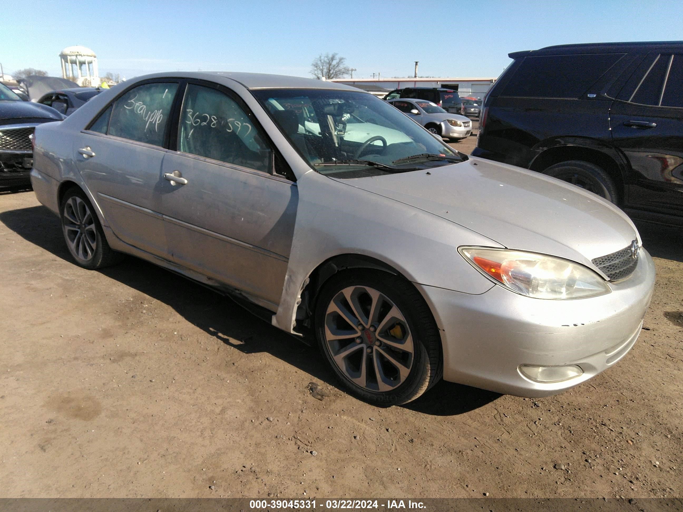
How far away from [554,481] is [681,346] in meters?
1.78

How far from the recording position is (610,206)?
126 inches

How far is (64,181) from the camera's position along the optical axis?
4219 millimetres

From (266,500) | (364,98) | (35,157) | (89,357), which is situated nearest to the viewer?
(266,500)

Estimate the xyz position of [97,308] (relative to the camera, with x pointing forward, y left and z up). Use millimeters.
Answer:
(3729, 1799, -383)

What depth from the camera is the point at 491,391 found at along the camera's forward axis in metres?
2.56

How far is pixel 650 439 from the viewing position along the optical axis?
2486mm

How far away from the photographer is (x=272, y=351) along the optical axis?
10.6 ft

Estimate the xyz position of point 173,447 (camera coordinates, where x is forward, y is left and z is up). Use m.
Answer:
(2.36, 0.78, -0.89)

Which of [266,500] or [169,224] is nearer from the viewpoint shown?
[266,500]

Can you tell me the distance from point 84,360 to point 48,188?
216 cm

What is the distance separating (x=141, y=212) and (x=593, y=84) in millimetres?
4363

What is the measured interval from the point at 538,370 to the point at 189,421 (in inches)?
66.8

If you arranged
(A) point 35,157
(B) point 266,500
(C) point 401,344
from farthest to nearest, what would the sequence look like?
(A) point 35,157 → (C) point 401,344 → (B) point 266,500

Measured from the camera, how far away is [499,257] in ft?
7.32

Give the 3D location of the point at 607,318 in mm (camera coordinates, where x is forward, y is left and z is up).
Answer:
(2275, -1195, -280)

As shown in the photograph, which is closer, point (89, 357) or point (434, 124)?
point (89, 357)

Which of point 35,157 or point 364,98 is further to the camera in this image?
point 35,157

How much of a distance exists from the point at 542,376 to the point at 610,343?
39cm

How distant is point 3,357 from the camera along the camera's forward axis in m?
3.05

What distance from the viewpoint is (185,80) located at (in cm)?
346

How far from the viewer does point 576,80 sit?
16.7 feet

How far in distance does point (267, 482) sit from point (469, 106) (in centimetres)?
2594
